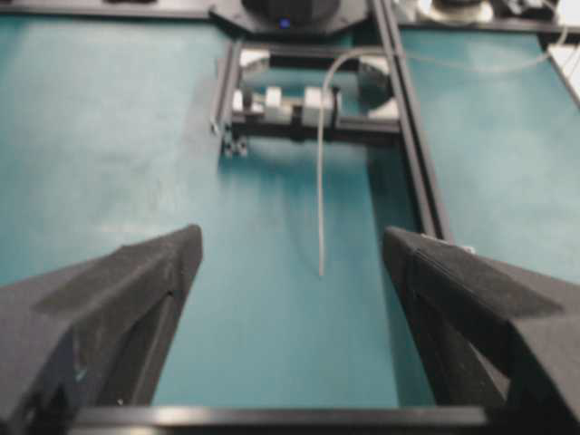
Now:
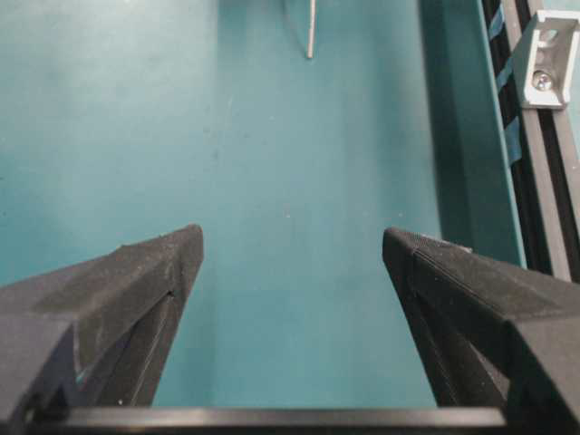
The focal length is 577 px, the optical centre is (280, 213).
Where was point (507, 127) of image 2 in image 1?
hidden
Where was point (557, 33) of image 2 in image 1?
hidden
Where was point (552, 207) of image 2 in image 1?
hidden
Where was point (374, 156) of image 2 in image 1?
[349, 343]
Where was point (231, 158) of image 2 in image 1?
[250, 343]
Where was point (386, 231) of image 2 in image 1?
on the gripper
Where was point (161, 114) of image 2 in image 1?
[203, 313]
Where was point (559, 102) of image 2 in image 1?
hidden
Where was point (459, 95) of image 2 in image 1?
hidden
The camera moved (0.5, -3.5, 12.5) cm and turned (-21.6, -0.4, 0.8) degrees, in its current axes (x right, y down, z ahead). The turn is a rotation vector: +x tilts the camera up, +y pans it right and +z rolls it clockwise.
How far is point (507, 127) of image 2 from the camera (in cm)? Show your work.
Same point in image 1: hidden, so can't triangulate
Estimated depth ≈ 25.0 cm
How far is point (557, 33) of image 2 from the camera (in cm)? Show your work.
Same point in image 1: hidden, so can't triangulate
Estimated depth ≈ 23.1 cm
